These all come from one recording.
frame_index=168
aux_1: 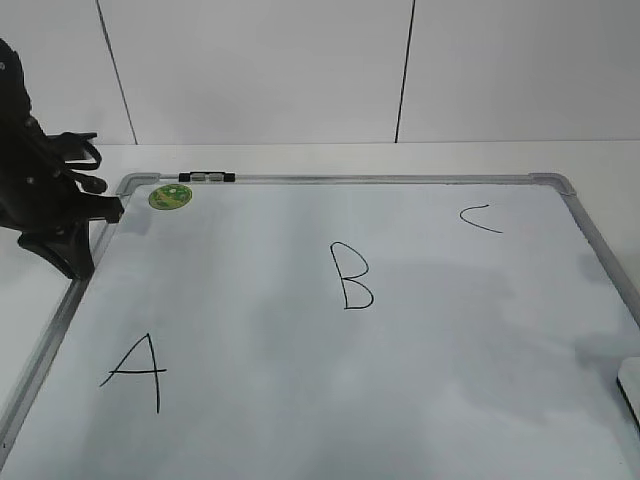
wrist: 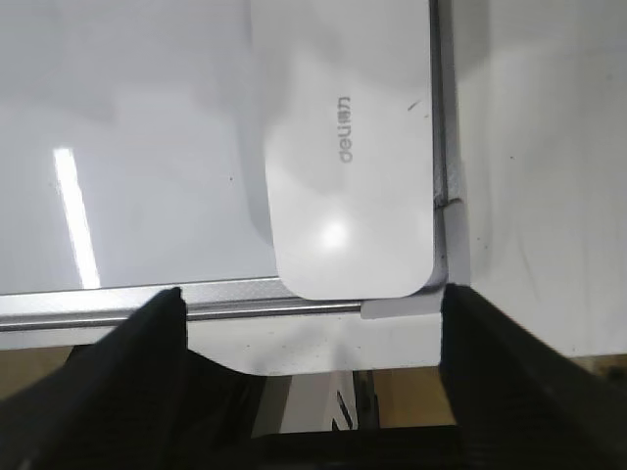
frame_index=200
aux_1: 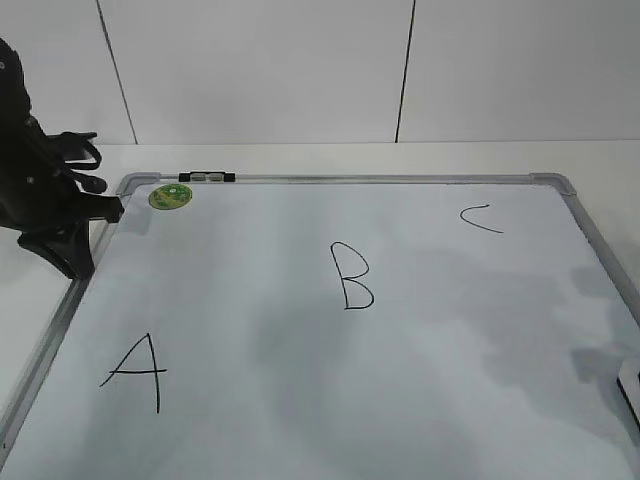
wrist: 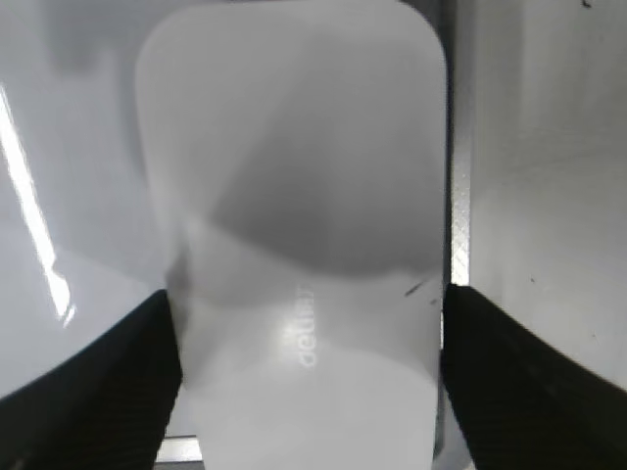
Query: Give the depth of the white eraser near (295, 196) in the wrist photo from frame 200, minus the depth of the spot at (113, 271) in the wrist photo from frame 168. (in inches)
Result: -5.2 in.
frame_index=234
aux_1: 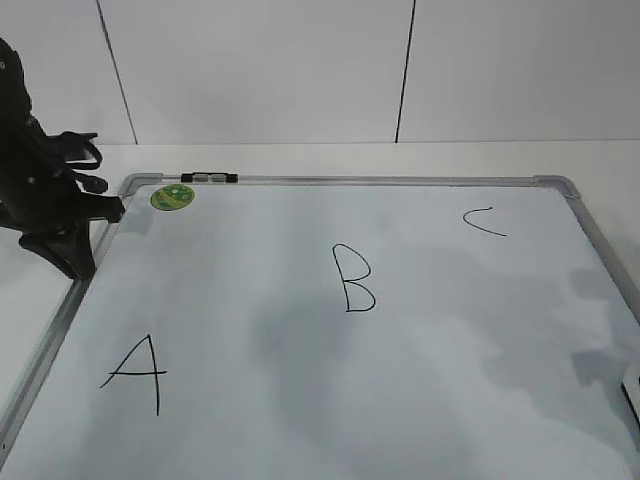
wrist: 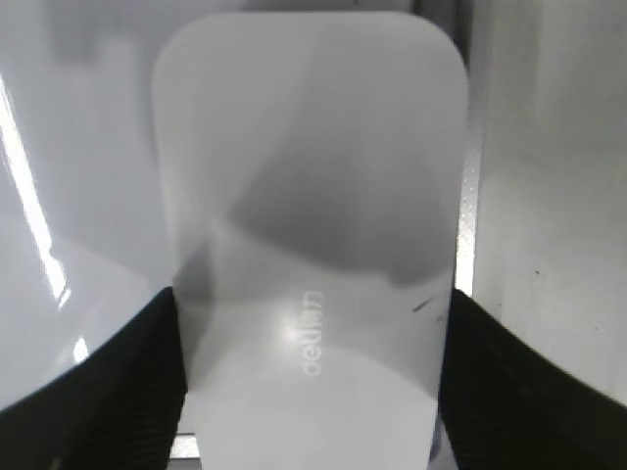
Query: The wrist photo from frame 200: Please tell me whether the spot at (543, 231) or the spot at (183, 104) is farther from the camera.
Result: The spot at (543, 231).
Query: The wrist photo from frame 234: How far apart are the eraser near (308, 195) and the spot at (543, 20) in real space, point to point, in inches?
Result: Around 2.9 in.
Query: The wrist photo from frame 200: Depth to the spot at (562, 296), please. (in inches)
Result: Around 6.0 in.
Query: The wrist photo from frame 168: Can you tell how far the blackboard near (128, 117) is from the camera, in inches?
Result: Around 8.3 in.
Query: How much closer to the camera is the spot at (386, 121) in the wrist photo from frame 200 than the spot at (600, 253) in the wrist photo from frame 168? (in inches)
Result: 4.8 in.
